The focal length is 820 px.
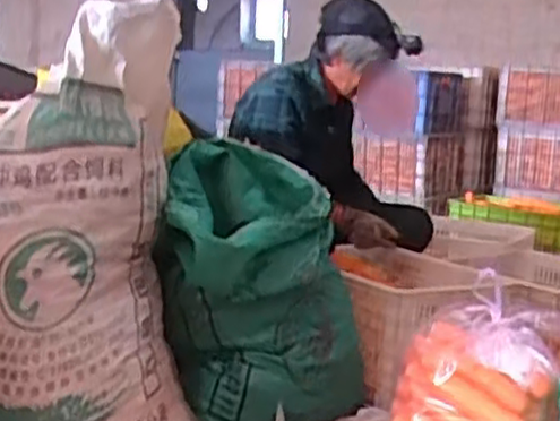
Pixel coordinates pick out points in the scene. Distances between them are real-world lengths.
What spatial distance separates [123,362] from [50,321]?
0.143 metres

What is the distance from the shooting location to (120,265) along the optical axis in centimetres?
140.0

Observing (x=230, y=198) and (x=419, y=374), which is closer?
(x=419, y=374)

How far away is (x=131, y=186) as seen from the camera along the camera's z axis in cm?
139.7

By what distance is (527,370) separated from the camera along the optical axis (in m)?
1.218

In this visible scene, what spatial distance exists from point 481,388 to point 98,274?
24.94 inches

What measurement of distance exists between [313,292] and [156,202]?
33.4cm

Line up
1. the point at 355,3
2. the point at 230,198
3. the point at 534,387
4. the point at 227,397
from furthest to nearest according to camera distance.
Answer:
the point at 355,3
the point at 230,198
the point at 227,397
the point at 534,387

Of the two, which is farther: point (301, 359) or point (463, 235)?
point (463, 235)

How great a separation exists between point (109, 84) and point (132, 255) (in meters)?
0.296

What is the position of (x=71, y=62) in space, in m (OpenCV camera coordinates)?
(-0.344, -0.244, 1.357)

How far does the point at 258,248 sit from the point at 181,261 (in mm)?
149

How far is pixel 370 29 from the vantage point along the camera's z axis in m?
2.154

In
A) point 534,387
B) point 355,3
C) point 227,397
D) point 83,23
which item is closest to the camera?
point 534,387

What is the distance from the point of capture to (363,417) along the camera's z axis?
160.8 cm

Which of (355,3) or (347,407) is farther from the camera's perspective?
(355,3)

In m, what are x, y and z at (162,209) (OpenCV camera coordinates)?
(-0.212, -0.001, 1.473)

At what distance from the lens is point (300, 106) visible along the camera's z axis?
7.000ft

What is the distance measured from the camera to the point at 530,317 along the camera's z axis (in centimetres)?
128.2

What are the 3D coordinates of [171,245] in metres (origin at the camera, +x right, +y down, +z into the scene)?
(-0.195, 0.062, 1.466)

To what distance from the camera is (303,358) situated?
4.976 ft

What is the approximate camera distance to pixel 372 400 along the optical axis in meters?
1.709

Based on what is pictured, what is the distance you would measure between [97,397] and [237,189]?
0.541 metres
